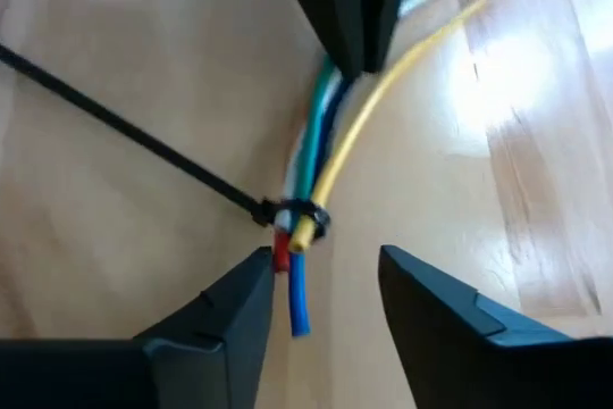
Question: Where's the ziptie at pixel (112,125) relative to the claw, left or right? Answer in a sentence.
Answer: Aligning the TCP with the ziptie at pixel (112,125) requires a shift to the left.

Question: In the wrist cam view, is the ziptie at pixel (112,125) up or down from where the gripper points, and by how much? Answer in a sentence.
Answer: In tool coordinates, the vertical delta from the gripper's pointing axis to the ziptie at pixel (112,125) is 39 millimetres up.

Question: Tell me the along-axis distance from the gripper's tips to the ziptie at pixel (112,125). Answer in a sentence.
Answer: Ignoring sideways offset, the ziptie at pixel (112,125) is ahead of the fingertips along the approach axis by 21 millimetres.

